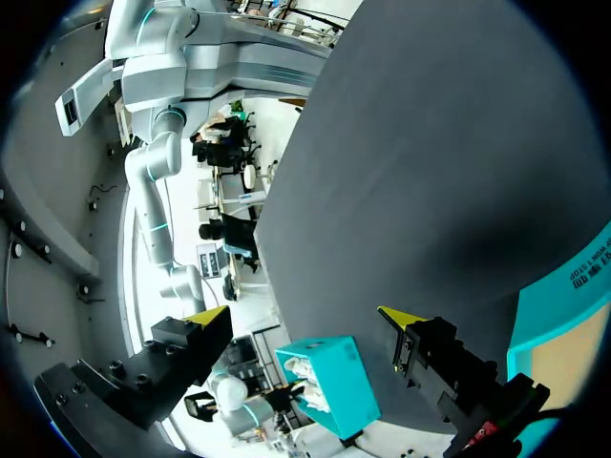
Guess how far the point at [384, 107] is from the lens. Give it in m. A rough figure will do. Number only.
0.31
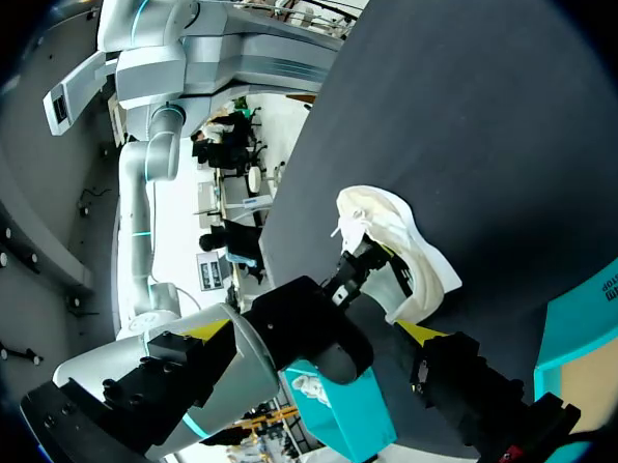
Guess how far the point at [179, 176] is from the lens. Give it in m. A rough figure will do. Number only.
3.70
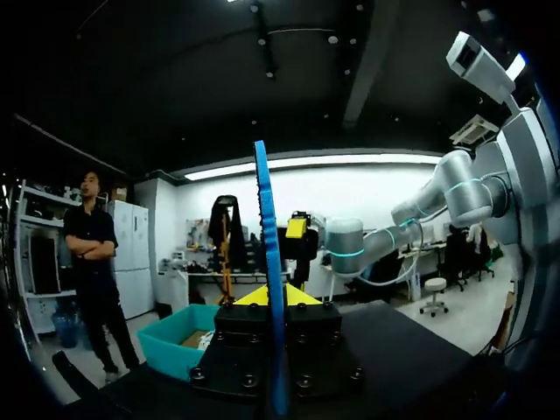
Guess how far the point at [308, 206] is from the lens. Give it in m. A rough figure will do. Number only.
3.21
